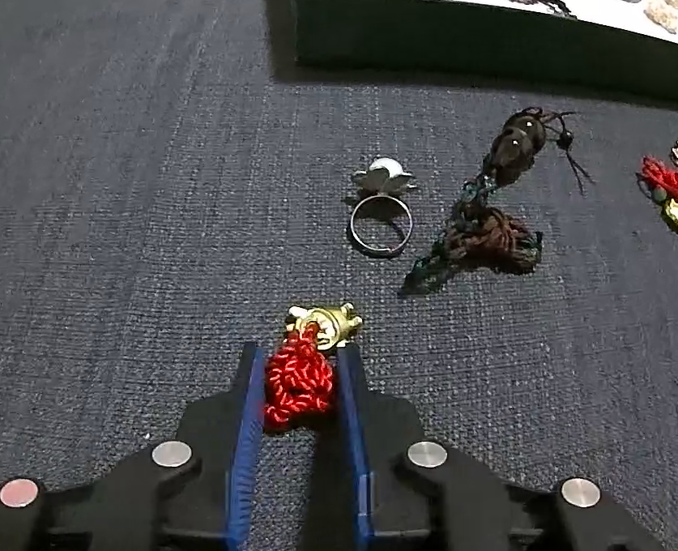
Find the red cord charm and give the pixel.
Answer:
(298, 390)

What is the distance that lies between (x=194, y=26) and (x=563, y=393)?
0.678ft

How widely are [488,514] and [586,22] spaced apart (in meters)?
0.197

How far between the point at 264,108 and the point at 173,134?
0.035 metres

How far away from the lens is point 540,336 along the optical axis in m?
0.144

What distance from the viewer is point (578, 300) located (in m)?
0.152

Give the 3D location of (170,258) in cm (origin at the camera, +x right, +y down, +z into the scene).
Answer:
(-5.0, -0.5, 14.2)

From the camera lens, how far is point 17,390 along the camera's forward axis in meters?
0.116

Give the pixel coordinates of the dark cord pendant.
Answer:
(493, 237)

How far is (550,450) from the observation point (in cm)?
12.7

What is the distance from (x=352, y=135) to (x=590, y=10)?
0.679ft

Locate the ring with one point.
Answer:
(381, 224)

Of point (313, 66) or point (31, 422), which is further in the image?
point (313, 66)

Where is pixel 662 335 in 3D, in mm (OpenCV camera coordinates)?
(114, 23, 149)

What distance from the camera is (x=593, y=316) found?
5.90 inches

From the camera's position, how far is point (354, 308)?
0.141 meters

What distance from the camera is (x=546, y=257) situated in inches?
6.25

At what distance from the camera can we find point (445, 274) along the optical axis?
0.151 metres

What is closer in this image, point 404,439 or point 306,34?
point 404,439
